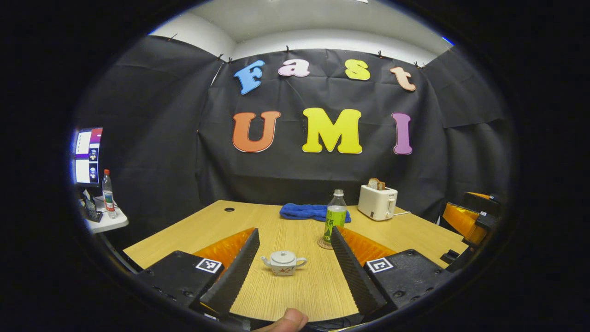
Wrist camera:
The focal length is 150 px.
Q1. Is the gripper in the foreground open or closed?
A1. The gripper is open.

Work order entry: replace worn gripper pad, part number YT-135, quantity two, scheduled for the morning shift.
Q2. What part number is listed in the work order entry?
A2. YT-135

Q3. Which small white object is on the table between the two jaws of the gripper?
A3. A teapot

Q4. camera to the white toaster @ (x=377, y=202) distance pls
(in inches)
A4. 21.7 in.

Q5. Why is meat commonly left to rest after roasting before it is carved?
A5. Resting allows the meat to retain more of its juices when it is carved.

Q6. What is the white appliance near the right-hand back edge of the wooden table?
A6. A toaster

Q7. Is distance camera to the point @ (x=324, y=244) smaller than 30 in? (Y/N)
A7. Y.

